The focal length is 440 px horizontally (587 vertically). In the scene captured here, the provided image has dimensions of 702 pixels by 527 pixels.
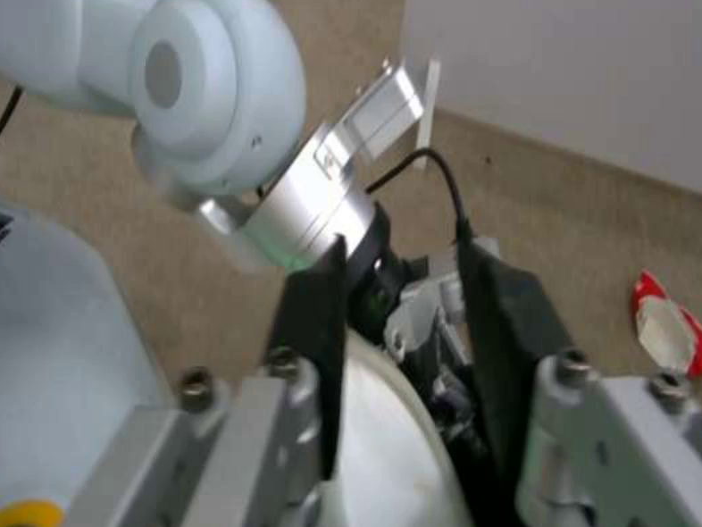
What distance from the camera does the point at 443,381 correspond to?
0.28 metres

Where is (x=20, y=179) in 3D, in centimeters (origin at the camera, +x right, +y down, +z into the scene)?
(-58.8, -11.3, 80.0)

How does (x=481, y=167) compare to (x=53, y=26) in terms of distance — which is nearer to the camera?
(x=53, y=26)

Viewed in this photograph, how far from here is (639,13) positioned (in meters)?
0.73

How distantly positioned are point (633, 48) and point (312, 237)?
30.69 inches

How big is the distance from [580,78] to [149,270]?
32.84 inches

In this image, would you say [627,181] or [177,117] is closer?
[177,117]

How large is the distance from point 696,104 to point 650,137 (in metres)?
0.08

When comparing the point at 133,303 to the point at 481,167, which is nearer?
the point at 133,303

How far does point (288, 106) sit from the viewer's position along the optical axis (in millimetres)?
265

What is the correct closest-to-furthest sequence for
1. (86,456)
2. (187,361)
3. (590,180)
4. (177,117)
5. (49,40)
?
(177,117), (49,40), (86,456), (187,361), (590,180)

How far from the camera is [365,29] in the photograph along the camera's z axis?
44.26 inches

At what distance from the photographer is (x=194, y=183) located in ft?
0.86

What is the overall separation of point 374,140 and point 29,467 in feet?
1.17

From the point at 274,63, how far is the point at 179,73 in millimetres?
51

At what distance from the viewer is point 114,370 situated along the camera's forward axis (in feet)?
1.43

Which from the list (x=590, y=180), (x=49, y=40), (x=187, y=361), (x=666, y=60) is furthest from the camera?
(x=590, y=180)

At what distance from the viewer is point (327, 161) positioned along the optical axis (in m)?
0.27

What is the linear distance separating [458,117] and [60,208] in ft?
2.62

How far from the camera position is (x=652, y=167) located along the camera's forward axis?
0.89 m

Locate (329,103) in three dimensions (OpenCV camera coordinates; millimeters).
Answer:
(-46, -269, 975)

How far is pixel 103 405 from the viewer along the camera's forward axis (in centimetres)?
41.3

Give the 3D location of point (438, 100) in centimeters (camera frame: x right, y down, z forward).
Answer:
(19.2, -26.4, 92.7)
